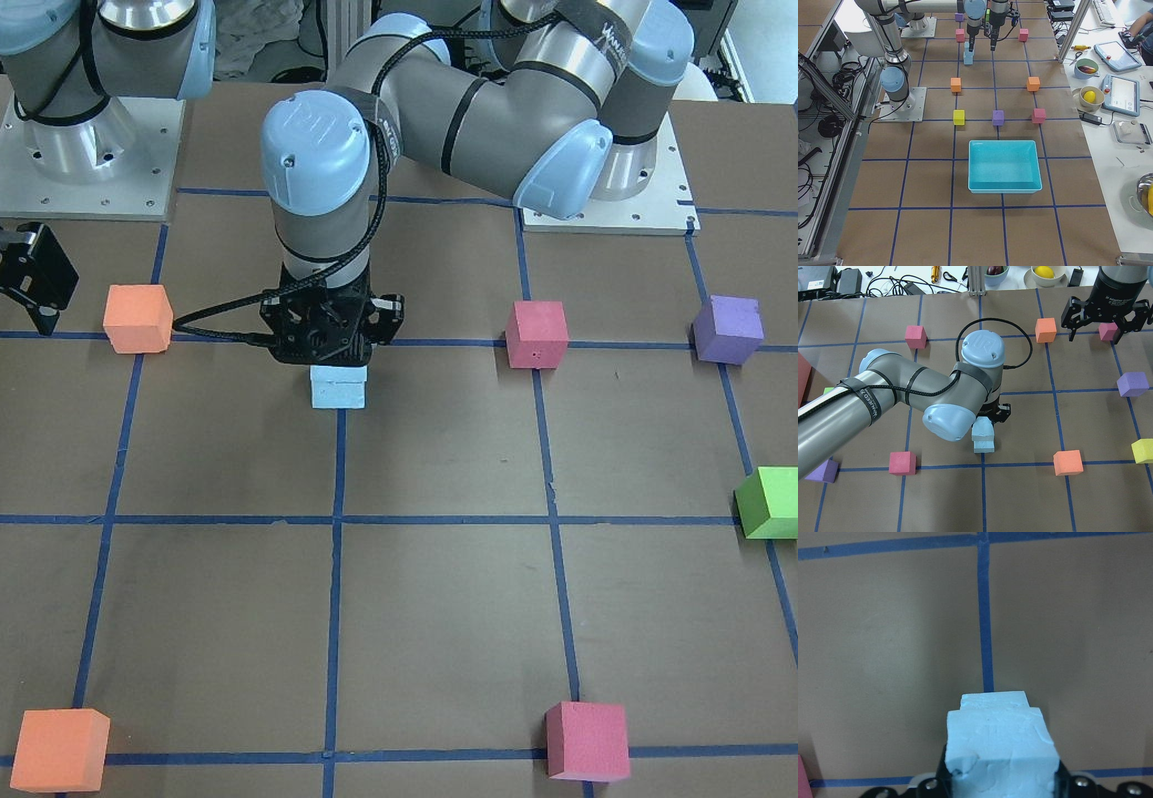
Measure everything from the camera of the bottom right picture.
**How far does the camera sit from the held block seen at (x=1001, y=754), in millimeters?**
Depth: 139 mm.

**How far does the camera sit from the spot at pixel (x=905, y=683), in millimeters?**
Depth: 254 mm.

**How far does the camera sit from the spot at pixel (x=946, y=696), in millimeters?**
Depth: 255 mm.

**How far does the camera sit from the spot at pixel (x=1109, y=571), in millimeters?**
Depth: 222 mm.

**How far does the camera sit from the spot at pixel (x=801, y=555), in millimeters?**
Depth: 228 mm.

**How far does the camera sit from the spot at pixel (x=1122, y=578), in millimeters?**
Depth: 223 mm.

